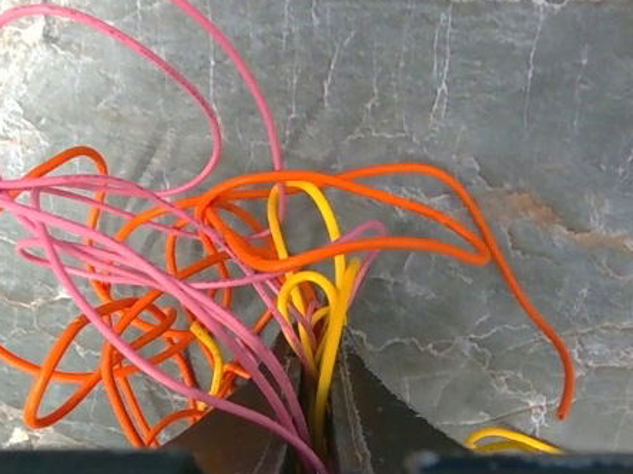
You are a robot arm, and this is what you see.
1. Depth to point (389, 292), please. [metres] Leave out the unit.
0.150
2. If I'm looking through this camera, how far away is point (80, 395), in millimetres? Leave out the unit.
147
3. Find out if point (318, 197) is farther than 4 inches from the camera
Yep.
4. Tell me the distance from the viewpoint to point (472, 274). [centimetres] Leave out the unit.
14.8
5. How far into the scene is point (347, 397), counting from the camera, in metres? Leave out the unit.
0.097
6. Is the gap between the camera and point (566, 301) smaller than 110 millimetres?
Nope.
